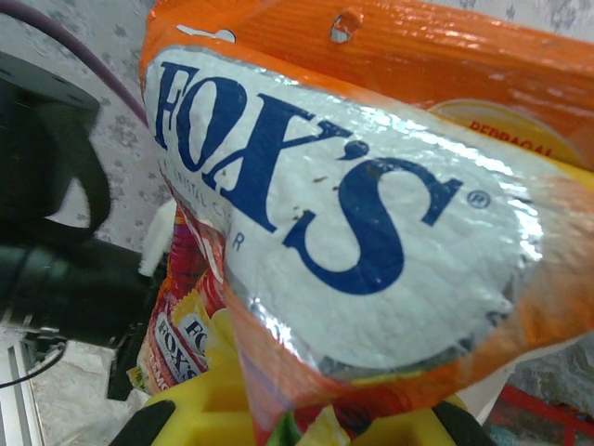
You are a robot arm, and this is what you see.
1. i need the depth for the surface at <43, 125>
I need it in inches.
Somewhere near 5.8 in.
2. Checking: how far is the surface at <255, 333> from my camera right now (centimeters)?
I'd say 5.5 cm.
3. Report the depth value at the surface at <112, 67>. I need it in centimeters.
That's 44.7 cm.
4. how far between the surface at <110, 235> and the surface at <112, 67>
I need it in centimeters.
About 25.7 cm apart.
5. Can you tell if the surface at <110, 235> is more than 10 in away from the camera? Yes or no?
yes
